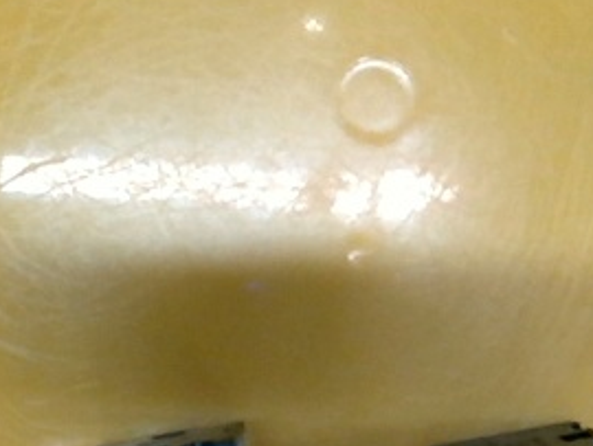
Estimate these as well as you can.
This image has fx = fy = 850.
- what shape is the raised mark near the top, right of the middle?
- it's round, like a ring.
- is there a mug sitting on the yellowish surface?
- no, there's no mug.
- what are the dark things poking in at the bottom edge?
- they look like the tips of the gripper's fingers.
- Report the point-to-point distance between the spot at pixel (365, 104) and point (455, 284). No need to be exact. Reply in plain English.
- Roughly 4cm in a straight line.
